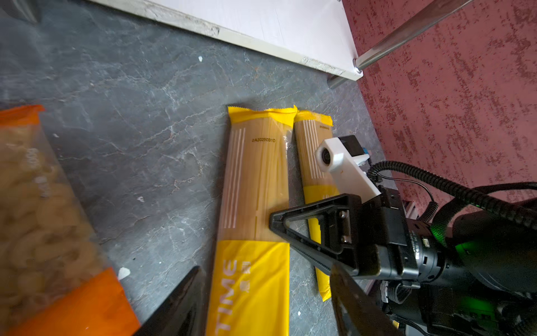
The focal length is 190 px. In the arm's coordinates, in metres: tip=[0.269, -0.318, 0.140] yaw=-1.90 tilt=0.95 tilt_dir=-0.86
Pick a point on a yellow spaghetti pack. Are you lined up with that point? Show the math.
Yellow spaghetti pack: at (252, 180)
Spot straight below the gripper: (191, 254)
Offset right in the picture ≈ 0.040 m
Offset up in the picture ≈ 0.069 m
Picture right, in the arm's axes = (cos(yaw), sin(yaw)) = (cos(-1.90), sin(-1.90)) = (-0.323, -0.946)
Picture up, in the arm's axes = (-sin(yaw), cos(yaw)) = (0.946, -0.323)
Move = offset right * picture right + offset up * picture up = 0.040 * (-0.323, -0.946) + 0.069 * (0.946, -0.323) = (0.052, -0.060) m
Target = tip + move = (0.269, -0.318) + (0.052, -0.060) = (0.321, -0.378) m
Length of the move = sqrt(0.052^2 + (-0.060)^2) = 0.079 m
Lined up (within 0.02 m)? 0.079 >= 0.02, so no
